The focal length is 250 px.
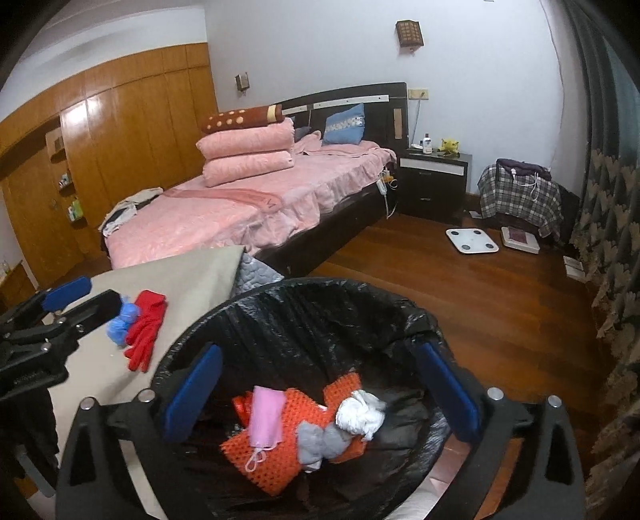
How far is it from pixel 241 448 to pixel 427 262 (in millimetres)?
1224

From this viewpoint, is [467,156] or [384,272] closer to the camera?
[384,272]

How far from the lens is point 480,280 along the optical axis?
1.04 m

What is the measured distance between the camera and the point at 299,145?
6.594 feet

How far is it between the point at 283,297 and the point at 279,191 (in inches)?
33.41

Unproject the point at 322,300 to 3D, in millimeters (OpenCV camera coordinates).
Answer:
(3, 40, 355)

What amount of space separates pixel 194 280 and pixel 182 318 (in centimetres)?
11.2

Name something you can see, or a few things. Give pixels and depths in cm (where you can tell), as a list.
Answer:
- grey wad [320,440]: 24.8 cm
- red knitted glove [146,328]: 31.2 cm
- crumpled blue plastic wad [122,320]: 31.1 cm
- crumpled white rag [360,412]: 24.6 cm
- black plastic bag [304,316]: 36.1 cm
- orange mesh cloth [296,432]

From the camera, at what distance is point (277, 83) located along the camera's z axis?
2121 millimetres

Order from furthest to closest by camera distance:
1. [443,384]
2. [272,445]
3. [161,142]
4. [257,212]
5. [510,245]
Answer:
[161,142]
[510,245]
[257,212]
[272,445]
[443,384]

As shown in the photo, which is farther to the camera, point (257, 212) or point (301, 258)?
point (301, 258)

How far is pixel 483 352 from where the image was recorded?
729 mm

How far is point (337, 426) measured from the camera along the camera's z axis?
0.26 meters

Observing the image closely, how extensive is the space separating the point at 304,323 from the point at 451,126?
188.5 centimetres

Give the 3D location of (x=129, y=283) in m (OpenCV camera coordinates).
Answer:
(-0.481, 0.026, 0.482)

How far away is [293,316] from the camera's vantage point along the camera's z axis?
1.182 feet

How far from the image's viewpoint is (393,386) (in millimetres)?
249

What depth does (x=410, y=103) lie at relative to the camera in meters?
1.51
